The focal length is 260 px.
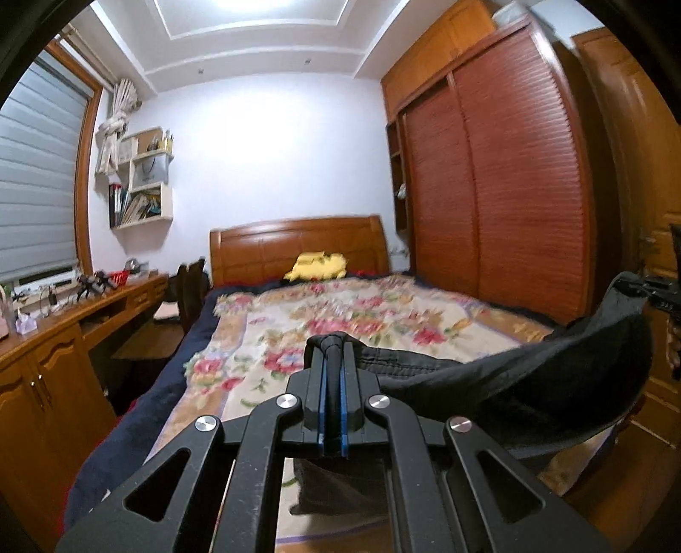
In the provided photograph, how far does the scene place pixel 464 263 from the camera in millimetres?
1365

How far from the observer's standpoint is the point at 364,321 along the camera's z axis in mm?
1140

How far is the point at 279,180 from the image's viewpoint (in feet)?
6.34

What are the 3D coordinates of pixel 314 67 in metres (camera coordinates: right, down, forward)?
(-0.192, -1.993, 1.786)

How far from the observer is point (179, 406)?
562 millimetres

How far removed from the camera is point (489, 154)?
1.01 m

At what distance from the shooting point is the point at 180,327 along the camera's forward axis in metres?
1.32

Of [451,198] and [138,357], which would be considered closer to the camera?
[138,357]

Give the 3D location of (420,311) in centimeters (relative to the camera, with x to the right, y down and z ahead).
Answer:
(38.7, 11.4, 115.9)

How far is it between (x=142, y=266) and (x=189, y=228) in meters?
0.52

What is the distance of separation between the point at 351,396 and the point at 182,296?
4.368ft

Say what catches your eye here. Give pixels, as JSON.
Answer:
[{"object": "black garment", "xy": [532, 383]}]

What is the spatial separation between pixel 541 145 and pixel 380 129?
165.1 cm

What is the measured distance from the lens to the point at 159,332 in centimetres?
126.3

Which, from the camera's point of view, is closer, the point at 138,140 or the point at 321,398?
the point at 321,398

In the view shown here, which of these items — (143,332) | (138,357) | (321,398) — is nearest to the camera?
(321,398)

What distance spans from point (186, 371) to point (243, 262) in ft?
4.04
